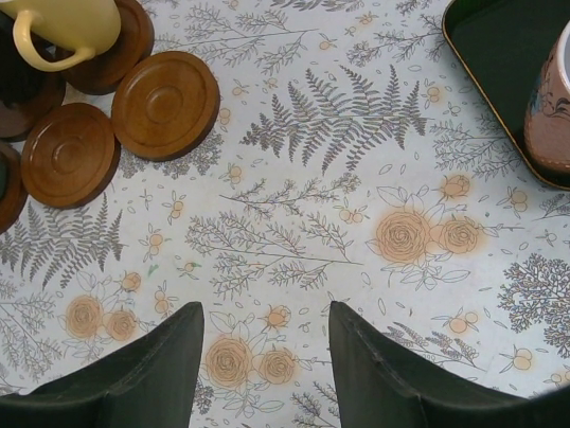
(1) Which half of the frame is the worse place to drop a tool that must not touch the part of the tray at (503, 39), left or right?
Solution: Right.
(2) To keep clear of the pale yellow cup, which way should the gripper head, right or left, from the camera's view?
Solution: Right.
